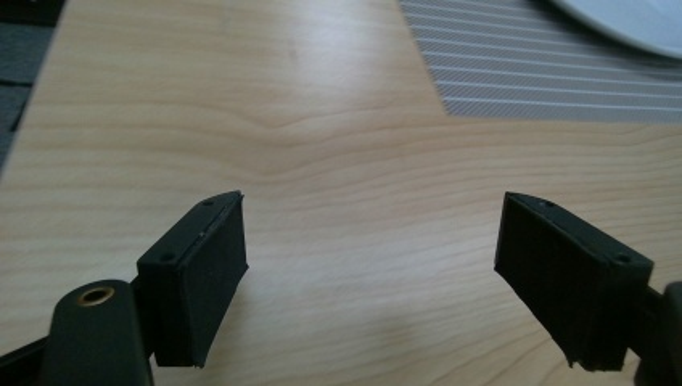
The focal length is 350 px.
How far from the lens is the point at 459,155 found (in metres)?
0.173

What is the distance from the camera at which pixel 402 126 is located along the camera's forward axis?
6.86 inches

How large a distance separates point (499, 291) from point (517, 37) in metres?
0.195

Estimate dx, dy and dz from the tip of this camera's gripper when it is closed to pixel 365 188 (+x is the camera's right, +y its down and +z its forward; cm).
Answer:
(0.1, -0.9, 3.6)

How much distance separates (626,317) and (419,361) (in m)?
0.069

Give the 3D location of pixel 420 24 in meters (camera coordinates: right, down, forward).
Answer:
(0.052, -0.110, 0.226)

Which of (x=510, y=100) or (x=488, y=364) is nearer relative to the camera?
(x=488, y=364)

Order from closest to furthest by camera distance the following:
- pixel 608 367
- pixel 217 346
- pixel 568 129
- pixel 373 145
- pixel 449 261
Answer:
pixel 608 367, pixel 217 346, pixel 449 261, pixel 373 145, pixel 568 129

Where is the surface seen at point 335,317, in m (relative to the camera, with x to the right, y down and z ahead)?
(-0.002, 0.043, 0.120)

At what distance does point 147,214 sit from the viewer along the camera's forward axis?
12.3 cm

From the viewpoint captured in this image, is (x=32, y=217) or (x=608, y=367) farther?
(x=32, y=217)

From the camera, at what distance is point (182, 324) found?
0.066 m

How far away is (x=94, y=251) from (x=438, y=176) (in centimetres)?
13.8

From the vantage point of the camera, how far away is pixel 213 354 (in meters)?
0.106

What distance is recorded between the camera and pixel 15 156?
0.123 m

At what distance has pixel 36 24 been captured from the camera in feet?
3.168

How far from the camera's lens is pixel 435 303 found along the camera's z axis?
0.428 feet

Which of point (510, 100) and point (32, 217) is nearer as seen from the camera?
point (32, 217)

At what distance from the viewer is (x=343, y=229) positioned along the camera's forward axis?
0.451 ft

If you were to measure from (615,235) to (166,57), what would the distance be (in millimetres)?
232

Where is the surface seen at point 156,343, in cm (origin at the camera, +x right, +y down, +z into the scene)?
(-3.5, 2.9, 6.6)

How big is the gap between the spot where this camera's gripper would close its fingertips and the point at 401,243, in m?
0.033

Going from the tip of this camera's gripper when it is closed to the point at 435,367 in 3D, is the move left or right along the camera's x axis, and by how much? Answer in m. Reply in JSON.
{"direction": "right", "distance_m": 0.022}

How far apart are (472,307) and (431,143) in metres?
0.079

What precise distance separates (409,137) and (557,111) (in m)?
0.108

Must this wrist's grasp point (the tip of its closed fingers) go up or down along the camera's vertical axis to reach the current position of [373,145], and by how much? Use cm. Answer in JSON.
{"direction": "up", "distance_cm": 3.0}

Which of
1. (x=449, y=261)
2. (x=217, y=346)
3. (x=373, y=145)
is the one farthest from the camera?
(x=373, y=145)
